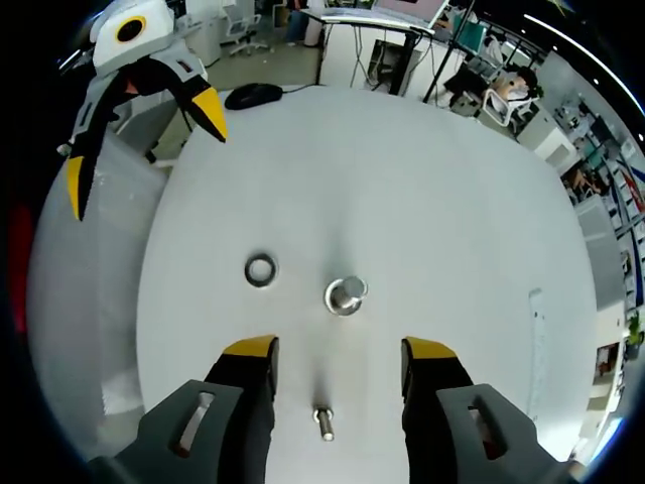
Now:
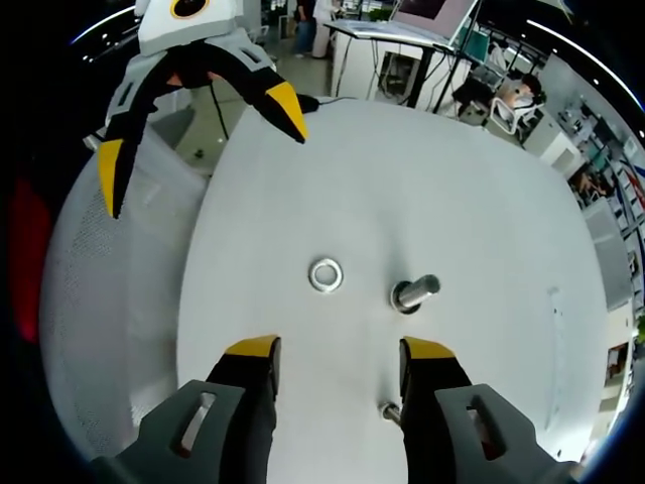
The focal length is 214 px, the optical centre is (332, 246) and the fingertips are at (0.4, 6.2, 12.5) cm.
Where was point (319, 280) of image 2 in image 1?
[255, 276]
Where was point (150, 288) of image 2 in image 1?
[115, 283]
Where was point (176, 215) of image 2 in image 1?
[139, 211]
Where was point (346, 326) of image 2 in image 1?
[280, 324]
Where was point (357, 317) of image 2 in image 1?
[293, 315]
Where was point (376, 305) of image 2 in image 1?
[312, 304]
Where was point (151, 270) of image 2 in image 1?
[117, 266]
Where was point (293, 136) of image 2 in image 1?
[218, 137]
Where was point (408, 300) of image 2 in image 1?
[342, 301]
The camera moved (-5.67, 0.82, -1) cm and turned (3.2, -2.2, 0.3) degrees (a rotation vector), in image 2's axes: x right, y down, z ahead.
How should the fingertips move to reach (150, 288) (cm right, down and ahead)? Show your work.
In image 1: (115, 283)
Lens distortion: too large to triangulate
Estimated depth ≈ 18.2 cm
Right of the camera ≈ -21.5 cm
Down from the camera ≈ 5.0 cm
From the fingertips = (right, down, depth) − fingertips = (-21.5, 5.0, 18.2) − (0.4, 6.2, 12.5) = (-21.9, -1.2, 5.7) cm
Between the fingers? no
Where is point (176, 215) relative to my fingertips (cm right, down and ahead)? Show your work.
In image 1: (139, 211)
Lens distortion: too large to triangulate
Estimated depth ≈ 22.9 cm
Right of the camera ≈ -20.7 cm
Down from the camera ≈ -4.2 cm
From the fingertips = (right, down, depth) − fingertips = (-20.7, -4.2, 22.9) − (0.4, 6.2, 12.5) = (-21.1, -10.4, 10.4) cm
Between the fingers? no
